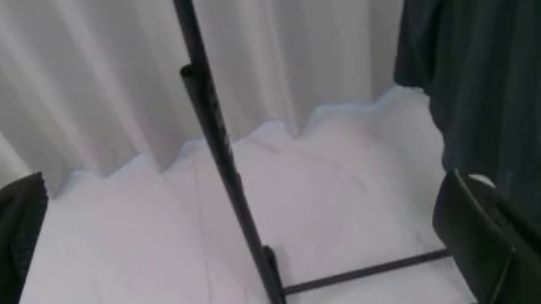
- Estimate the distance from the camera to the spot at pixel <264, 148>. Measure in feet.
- 5.1 ft
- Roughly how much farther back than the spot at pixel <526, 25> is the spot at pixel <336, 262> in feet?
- 1.9 ft
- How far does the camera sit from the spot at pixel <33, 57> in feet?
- 4.0 ft
